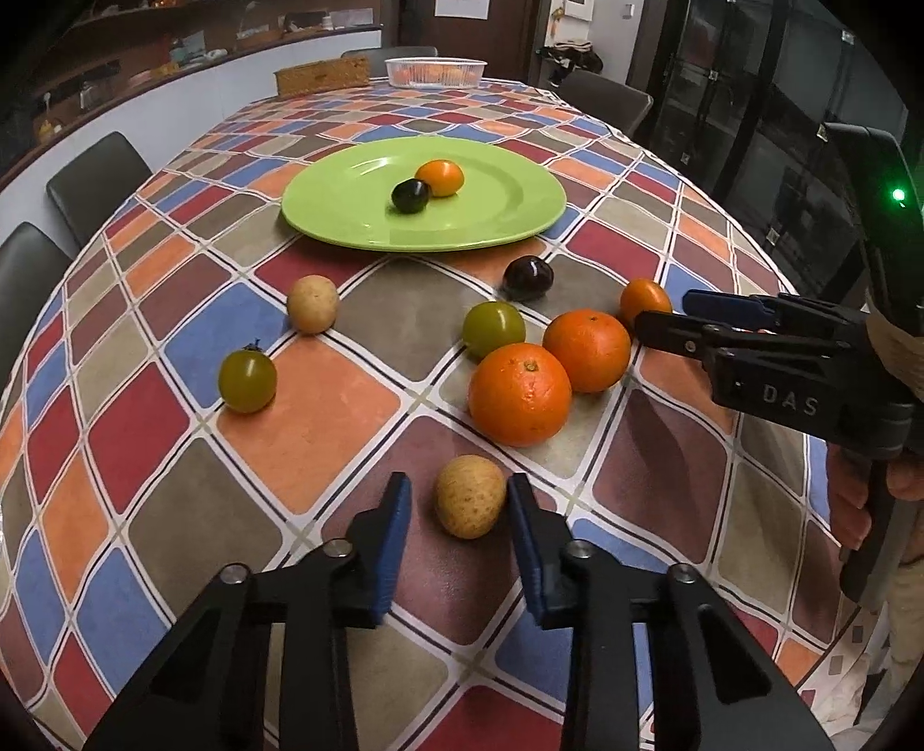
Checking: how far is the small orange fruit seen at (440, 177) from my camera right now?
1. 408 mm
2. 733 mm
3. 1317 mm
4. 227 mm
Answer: 4
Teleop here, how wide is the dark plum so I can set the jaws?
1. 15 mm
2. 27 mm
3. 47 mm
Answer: 2
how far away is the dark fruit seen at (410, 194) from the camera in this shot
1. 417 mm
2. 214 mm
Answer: 2
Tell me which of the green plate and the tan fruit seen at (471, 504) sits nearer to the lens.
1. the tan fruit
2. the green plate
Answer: 1
